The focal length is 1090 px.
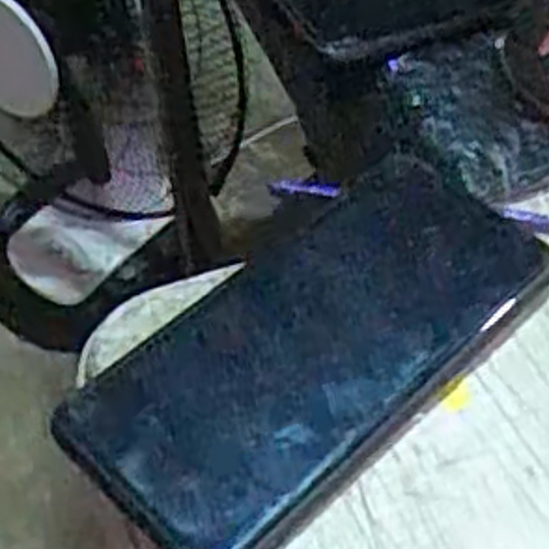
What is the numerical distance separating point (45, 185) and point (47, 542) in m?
0.431

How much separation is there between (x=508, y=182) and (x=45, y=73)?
0.853 meters

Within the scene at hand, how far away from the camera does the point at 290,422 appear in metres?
0.328

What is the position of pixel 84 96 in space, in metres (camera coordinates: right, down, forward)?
(-0.216, -0.204, 1.249)

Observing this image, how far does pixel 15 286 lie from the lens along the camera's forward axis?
4.507ft

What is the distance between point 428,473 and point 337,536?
3.5cm

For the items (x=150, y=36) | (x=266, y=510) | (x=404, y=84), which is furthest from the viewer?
(x=150, y=36)

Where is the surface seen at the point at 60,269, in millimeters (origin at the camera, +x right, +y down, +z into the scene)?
(-247, -6, 1285)

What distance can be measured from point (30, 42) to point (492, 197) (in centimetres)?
80.9

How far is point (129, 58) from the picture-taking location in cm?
118.0

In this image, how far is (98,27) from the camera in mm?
1141

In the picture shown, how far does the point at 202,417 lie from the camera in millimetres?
326

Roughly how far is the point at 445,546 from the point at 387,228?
111 mm

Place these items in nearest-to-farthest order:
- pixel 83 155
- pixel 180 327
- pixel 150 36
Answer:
1. pixel 180 327
2. pixel 150 36
3. pixel 83 155

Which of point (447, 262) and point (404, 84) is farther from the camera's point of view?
point (404, 84)

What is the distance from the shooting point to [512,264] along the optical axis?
1.226 feet

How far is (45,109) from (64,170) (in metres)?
0.117

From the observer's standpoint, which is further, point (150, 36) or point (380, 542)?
point (150, 36)

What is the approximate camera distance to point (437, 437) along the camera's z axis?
0.336m

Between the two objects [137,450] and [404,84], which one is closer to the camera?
[137,450]

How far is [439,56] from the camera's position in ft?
1.432

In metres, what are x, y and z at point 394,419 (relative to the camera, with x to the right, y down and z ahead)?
(0.037, 0.044, 0.336)

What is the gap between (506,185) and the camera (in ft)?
1.315
